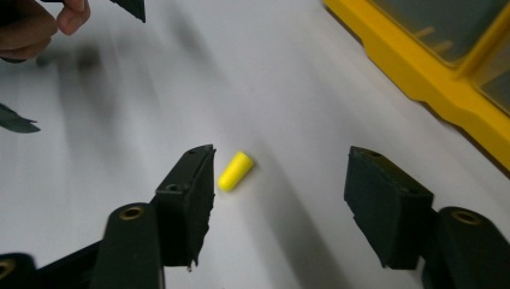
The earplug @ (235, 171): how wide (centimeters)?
1.2 centimeters
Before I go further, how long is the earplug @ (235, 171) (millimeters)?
26 millimeters
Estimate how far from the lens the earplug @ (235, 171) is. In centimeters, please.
15.6 centimeters
